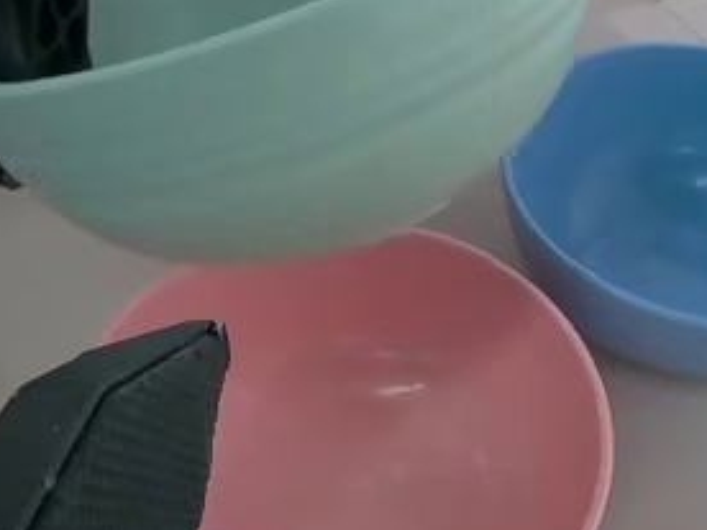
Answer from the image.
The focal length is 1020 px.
Input: Could you check which is nearer to the camera, the spot at (149,375) or the pink bowl near (380,497)?
Output: spot at (149,375)
Input: Compared with the spot at (219,224), is the spot at (531,433) farther from the camera? True or false?
Output: true
Input: Measure how far the spot at (149,375) and the pink bowl near (380,497) are from each other. Use inches. Digits only.
Output: 8.4
Input: Let me know how far beyond the spot at (198,131) the spot at (429,282) sits along the viewing direction. Use inches. Digits only.
Output: 4.7
Input: Camera-to-spot at (70,1) range, in inches? Digits only.
Output: 8.8
